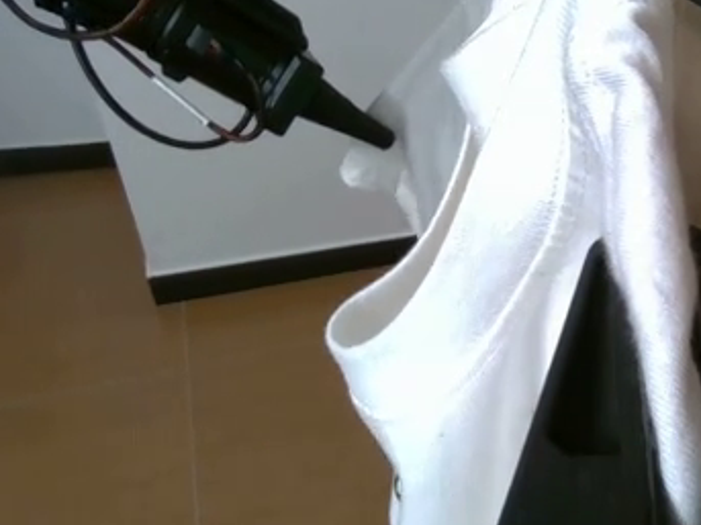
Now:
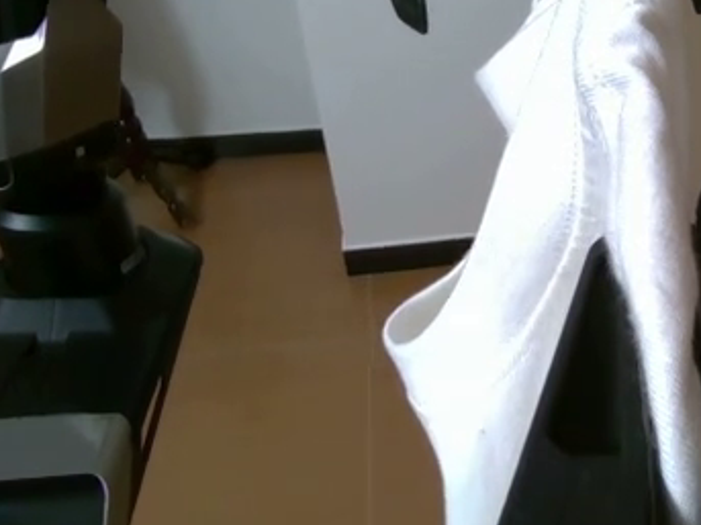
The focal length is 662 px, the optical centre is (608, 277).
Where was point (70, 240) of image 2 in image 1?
out of view
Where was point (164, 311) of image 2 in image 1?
out of view
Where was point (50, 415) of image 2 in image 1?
out of view
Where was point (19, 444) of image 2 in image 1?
out of view
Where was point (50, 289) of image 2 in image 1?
out of view
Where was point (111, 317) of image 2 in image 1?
out of view
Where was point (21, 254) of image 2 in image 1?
out of view
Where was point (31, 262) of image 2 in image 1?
out of view
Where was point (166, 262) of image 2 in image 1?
out of view
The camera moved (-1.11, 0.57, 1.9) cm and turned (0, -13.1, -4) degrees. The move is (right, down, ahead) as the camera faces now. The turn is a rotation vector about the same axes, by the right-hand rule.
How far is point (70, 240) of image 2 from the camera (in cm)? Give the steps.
Same point in image 1: out of view, so can't triangulate
Depth by eye ≈ 45.6 cm
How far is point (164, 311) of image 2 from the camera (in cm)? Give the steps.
Same point in image 1: out of view, so can't triangulate
Depth by eye ≈ 49.7 cm
